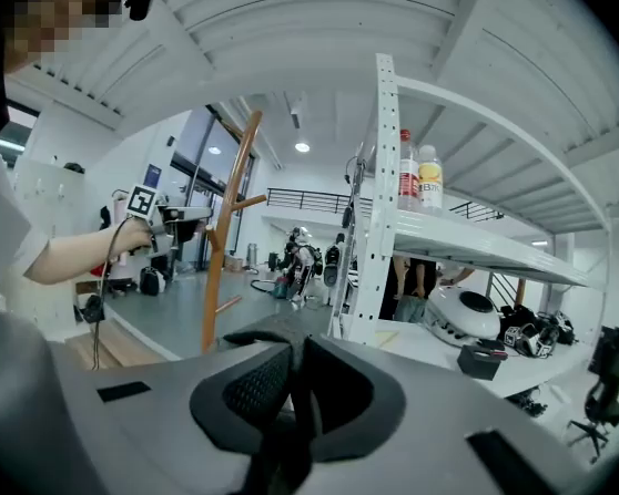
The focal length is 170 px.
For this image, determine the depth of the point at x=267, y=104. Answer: 347.8 centimetres
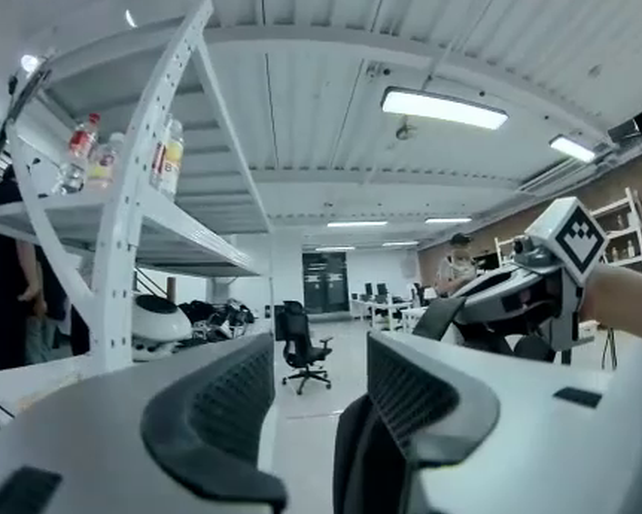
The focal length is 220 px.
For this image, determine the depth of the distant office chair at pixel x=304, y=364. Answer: 266.6 centimetres
